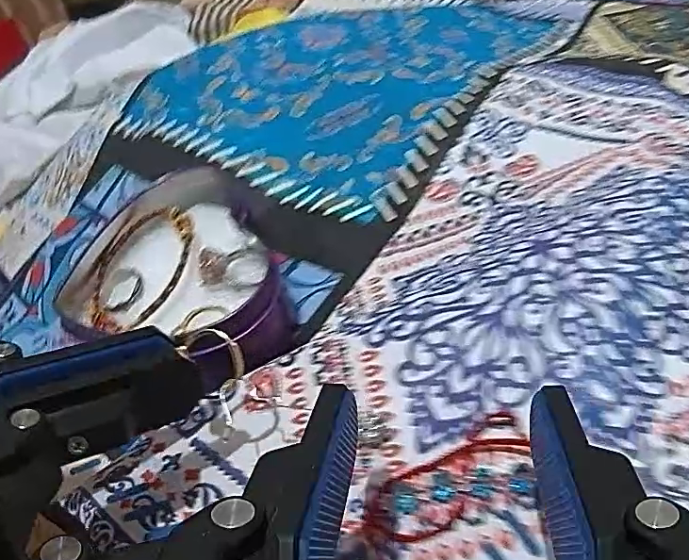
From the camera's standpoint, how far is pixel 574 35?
364mm

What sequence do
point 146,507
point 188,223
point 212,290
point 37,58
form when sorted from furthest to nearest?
point 37,58, point 188,223, point 212,290, point 146,507

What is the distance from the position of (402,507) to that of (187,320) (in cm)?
11.7

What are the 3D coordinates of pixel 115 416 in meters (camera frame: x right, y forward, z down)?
(-0.054, 0.125, 0.031)

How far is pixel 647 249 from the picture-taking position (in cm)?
16.6

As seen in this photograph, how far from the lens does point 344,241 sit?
0.259 meters

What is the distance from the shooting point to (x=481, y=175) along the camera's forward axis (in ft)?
0.864

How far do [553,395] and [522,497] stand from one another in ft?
0.123

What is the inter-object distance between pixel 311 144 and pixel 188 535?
257 millimetres

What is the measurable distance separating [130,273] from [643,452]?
0.688ft

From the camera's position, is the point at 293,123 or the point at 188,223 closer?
the point at 188,223

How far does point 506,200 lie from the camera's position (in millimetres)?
249

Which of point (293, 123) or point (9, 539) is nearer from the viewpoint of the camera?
point (9, 539)

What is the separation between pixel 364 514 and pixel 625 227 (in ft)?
0.394

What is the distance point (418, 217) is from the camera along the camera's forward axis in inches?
10.20

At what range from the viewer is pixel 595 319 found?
0.157m

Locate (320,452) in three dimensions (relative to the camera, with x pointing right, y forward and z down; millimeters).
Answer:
(-5, 100, 30)

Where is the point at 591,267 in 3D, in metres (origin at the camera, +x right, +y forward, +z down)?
(0.075, 0.167, -0.004)

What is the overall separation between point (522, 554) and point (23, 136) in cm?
77.7

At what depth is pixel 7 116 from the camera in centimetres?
72.6

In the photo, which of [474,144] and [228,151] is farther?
[228,151]

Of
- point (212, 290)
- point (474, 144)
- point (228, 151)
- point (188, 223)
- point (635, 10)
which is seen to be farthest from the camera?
point (635, 10)

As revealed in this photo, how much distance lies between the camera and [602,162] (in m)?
0.227
